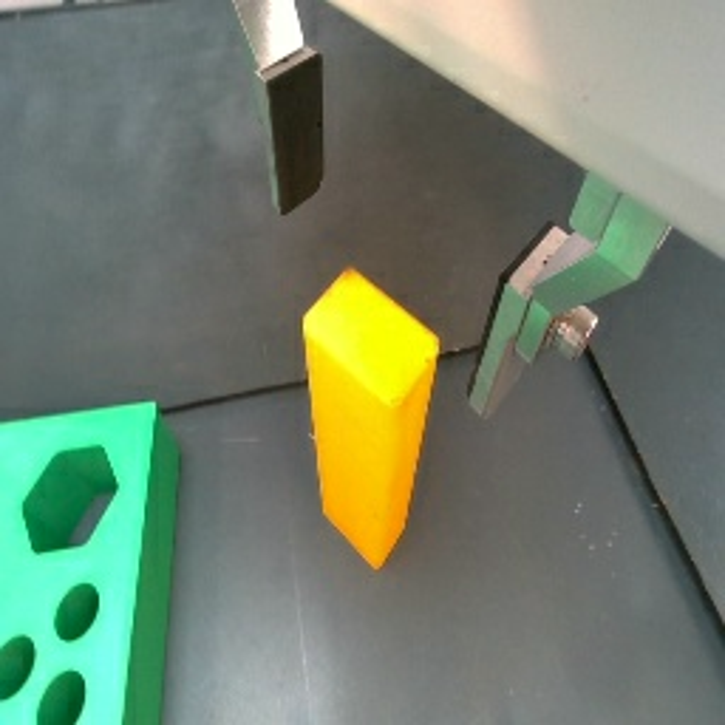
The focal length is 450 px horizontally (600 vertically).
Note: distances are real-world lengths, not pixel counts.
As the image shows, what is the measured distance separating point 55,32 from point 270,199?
15.4cm

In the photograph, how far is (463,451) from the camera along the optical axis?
325 millimetres

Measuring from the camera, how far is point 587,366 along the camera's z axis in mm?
359

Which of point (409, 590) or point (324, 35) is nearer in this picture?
point (409, 590)

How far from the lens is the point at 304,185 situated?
0.479ft

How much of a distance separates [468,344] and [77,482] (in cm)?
29.2

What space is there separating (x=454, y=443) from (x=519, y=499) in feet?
0.175

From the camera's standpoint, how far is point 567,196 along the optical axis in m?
0.347

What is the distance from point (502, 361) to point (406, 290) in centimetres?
22.8

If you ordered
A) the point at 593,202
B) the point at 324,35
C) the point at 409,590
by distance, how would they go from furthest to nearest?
the point at 324,35 → the point at 409,590 → the point at 593,202

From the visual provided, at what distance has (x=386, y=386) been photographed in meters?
0.168

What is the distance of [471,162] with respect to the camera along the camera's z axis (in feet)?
1.088

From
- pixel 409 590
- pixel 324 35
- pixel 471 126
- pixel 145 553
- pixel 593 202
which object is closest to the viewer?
pixel 593 202

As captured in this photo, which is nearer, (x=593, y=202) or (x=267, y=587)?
(x=593, y=202)

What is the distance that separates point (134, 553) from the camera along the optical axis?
24.1cm

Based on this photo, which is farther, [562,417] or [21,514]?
[562,417]

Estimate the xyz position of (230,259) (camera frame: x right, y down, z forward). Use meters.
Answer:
(-0.089, -0.058, 0.320)

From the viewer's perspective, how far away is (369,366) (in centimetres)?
17.2

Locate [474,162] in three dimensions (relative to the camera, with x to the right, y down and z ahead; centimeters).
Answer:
(9.0, -11.4, 33.2)

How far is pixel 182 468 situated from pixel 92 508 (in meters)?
0.062

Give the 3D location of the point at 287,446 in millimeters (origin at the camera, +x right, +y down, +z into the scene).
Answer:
(-49, 44, 327)

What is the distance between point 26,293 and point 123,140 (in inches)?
4.13

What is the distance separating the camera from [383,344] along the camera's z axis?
177mm
